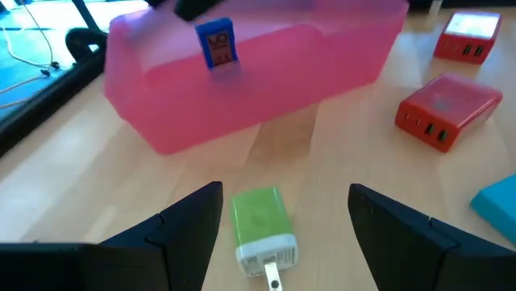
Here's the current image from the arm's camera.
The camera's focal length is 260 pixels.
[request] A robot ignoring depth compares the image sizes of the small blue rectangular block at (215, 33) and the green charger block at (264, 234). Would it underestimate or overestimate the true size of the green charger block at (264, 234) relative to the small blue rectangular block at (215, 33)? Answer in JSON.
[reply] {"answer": "overestimate"}
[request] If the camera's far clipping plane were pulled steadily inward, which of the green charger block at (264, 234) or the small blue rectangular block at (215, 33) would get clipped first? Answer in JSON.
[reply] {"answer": "the small blue rectangular block"}
